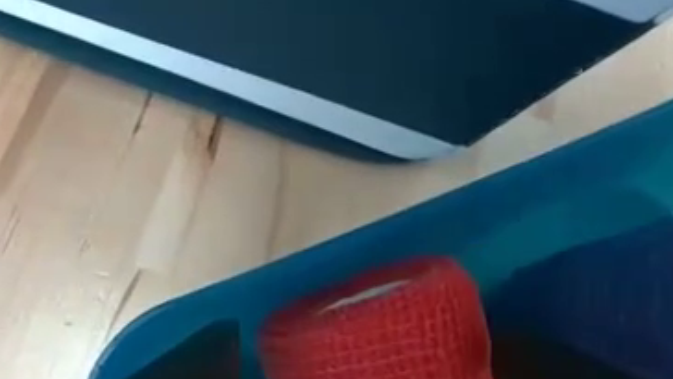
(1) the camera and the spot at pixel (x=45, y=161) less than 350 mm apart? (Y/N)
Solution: Y
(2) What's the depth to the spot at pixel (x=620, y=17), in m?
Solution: 0.098 m
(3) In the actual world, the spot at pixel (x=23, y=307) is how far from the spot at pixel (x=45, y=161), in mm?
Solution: 41 mm
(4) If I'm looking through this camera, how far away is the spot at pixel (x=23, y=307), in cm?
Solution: 15.0 cm
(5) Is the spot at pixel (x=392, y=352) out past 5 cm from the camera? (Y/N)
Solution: Y
